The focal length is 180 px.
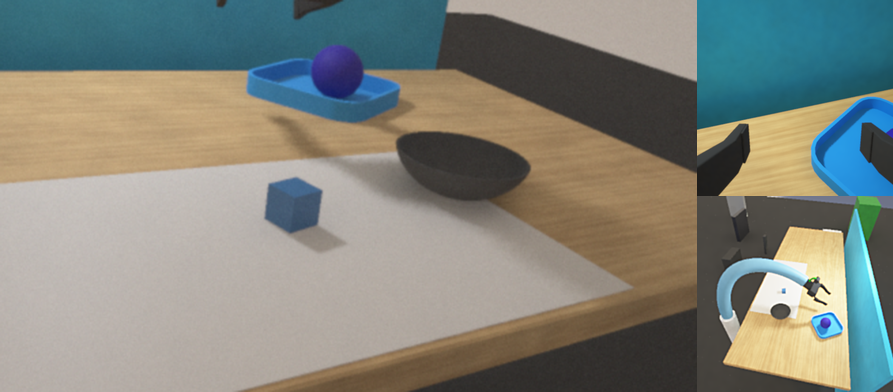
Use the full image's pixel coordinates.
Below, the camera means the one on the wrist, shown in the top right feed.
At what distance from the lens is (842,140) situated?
263 millimetres

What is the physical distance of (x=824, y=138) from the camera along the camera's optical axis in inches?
10.08

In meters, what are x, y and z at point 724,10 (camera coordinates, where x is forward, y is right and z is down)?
(0.248, -0.098, -0.122)

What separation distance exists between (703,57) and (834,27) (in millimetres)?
218

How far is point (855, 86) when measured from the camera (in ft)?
1.33

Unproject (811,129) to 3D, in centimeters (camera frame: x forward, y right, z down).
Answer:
(28.5, 2.5, 4.8)

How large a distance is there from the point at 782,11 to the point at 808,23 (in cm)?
4.6

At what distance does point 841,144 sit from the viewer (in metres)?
0.26

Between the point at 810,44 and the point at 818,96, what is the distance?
0.416ft

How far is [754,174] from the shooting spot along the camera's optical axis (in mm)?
238

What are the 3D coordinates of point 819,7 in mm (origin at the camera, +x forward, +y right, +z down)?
(276, 37, -137)

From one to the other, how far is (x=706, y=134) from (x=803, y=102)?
0.668 ft

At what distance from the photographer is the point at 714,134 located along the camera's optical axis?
0.948ft

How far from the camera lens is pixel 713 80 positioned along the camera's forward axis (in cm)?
31.7

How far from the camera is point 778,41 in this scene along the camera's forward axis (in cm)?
29.7

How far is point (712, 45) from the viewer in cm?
27.6
